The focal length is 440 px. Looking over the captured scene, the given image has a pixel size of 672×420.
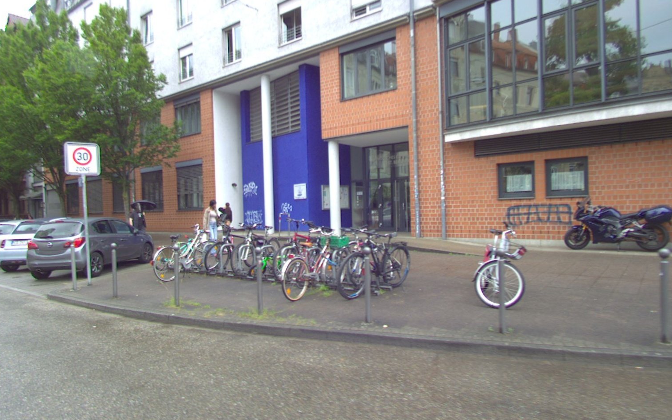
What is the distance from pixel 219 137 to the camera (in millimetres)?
21313

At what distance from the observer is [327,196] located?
18669 millimetres

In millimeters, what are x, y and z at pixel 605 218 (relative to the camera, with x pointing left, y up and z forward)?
(-6298, -195, 10952)

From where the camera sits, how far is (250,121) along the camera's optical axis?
2148 cm

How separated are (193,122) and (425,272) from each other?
18.0m

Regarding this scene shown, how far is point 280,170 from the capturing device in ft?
63.3

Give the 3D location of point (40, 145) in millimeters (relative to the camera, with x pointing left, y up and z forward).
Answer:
(16022, 3428, 22768)

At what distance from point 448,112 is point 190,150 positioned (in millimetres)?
13634

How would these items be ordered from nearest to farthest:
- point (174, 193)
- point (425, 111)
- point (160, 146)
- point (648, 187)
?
point (648, 187) < point (425, 111) < point (160, 146) < point (174, 193)

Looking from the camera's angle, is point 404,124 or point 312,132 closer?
point 404,124

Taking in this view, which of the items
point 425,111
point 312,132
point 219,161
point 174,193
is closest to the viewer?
point 425,111

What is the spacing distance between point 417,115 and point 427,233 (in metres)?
3.72

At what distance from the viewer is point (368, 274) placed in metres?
6.93

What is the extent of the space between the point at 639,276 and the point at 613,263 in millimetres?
1298

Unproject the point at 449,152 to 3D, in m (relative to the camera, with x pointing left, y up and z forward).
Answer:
(-3.48, 1.72, 14.04)

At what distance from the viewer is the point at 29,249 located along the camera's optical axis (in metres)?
10.2

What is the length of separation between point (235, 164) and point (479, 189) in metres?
12.9

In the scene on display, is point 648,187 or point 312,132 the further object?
point 312,132

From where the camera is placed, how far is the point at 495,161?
13.3m

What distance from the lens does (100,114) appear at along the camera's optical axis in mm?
18933

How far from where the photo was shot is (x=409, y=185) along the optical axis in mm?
14687

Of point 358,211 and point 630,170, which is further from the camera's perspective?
point 358,211

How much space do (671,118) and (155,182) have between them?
22321mm
